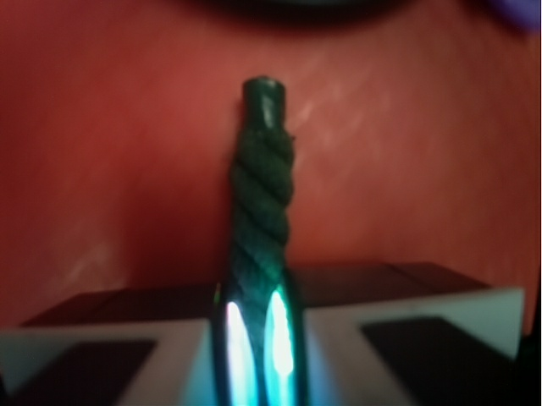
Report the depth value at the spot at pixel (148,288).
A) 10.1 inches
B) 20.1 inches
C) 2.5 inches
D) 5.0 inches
C
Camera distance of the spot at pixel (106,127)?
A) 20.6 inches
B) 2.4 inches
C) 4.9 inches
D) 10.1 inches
B
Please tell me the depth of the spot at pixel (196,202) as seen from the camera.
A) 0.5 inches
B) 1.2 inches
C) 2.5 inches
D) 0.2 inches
C
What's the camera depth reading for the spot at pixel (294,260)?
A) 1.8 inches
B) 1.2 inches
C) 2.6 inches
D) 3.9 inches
C
